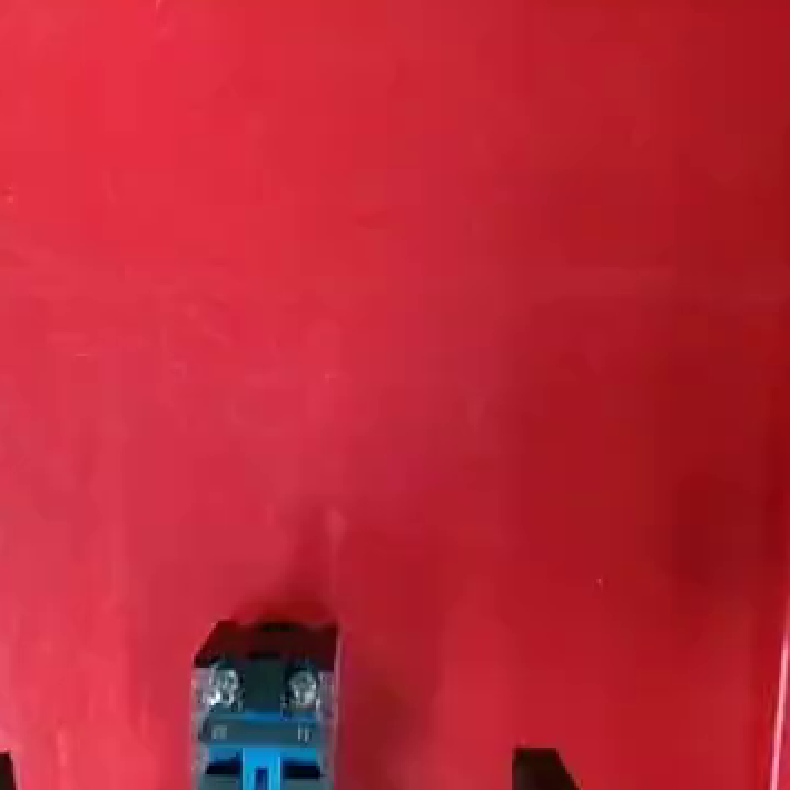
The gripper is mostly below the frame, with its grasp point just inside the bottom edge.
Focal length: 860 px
Question: left or right to line up w/ the red tray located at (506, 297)?
Answer: right

Question: Going 0.03 m along the direction the fingers point: short of the red tray still?
Answer: yes

